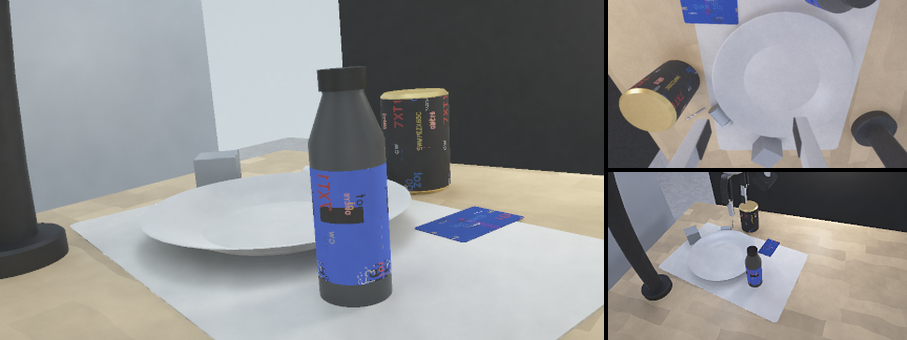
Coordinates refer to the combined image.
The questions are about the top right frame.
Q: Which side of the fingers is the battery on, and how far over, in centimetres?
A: 7.8 to the left
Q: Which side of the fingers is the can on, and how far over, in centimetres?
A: 12.5 to the left
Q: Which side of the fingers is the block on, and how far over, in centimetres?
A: 1.4 to the right
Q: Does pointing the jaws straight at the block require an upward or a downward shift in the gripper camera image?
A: down
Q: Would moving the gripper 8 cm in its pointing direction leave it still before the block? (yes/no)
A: Yes
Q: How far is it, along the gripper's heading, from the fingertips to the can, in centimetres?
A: 9.8
